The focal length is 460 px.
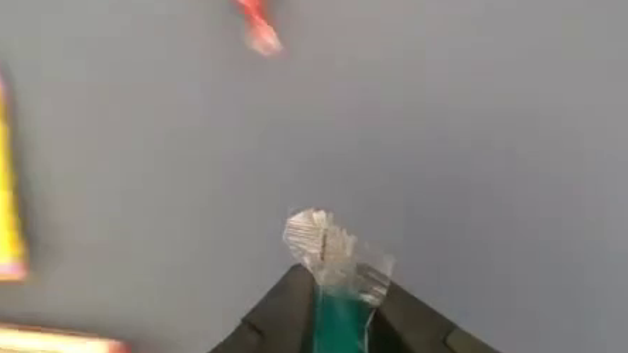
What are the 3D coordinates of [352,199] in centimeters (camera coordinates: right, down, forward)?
(1.1, 0.7, 12.9)

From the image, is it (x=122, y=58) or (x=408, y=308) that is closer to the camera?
(x=408, y=308)

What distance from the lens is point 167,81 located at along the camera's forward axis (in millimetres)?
132

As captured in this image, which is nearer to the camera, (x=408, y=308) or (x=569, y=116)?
(x=408, y=308)

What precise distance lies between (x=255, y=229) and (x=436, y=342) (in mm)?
74

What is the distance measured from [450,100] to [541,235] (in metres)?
0.043

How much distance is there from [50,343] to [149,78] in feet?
0.285

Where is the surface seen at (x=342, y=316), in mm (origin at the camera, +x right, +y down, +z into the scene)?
(6, 28, 91)

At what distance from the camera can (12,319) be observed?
0.144 meters

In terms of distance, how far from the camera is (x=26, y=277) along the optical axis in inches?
5.58

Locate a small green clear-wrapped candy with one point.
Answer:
(335,349)

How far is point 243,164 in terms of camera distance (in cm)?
13.1

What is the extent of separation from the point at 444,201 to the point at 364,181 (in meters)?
0.022

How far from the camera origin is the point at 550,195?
0.123 m

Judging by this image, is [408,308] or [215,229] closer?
[408,308]

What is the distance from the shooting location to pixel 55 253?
0.459 feet

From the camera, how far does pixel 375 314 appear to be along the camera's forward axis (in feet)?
0.276

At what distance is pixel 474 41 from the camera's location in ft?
0.402
